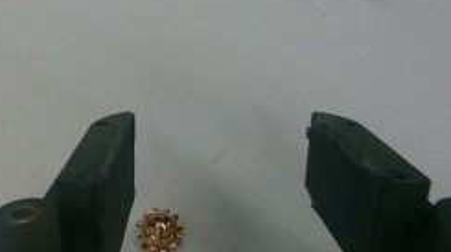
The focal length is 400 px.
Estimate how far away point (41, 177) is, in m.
0.138
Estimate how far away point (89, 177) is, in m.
0.070
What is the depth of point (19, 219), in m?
0.065
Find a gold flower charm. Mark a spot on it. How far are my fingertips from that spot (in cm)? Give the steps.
Where the fingertips would meet: at (216, 142), depth ≈ 11.2 cm
Gold flower charm: at (161, 241), depth ≈ 12.7 cm
Forward = object depth - fingertip depth = 12.7 - 11.2 = 1.5 cm
Right of the fingertips ≈ -1.6 cm
Down from the fingertips ≈ 3.2 cm
Straight-line distance = √(forward² + right² + down²) = √(1.5² + (-1.6)² + 3.2²) = 3.9 cm
